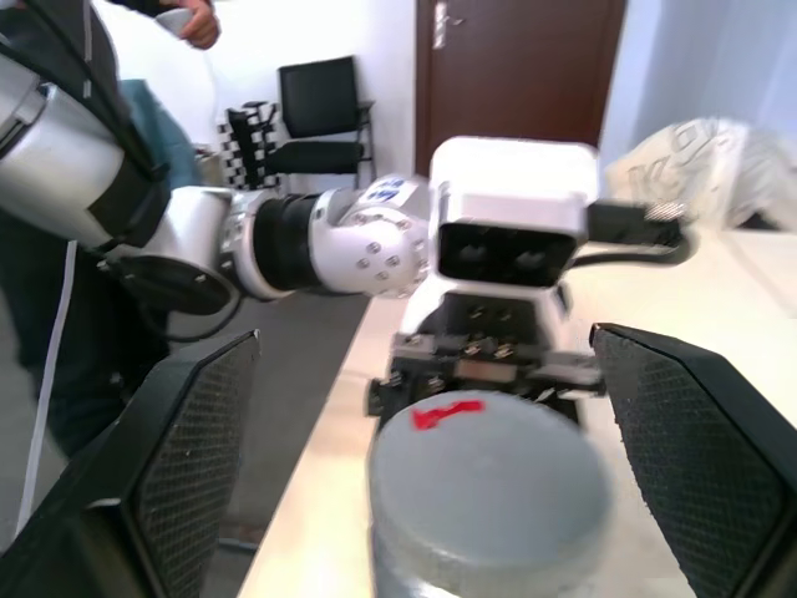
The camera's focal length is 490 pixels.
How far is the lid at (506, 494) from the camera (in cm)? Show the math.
Physical size ≈ 5.0 cm
Opposite edges: (369, 494), (610, 494)
Apparent size = 610 - 369 = 241 px
Distance from the camera = focal length × physical size / apparent size = 490 × 5.0 / 241 = 10.2 cm
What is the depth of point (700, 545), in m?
0.069
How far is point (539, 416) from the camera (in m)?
0.115
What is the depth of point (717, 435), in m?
0.065
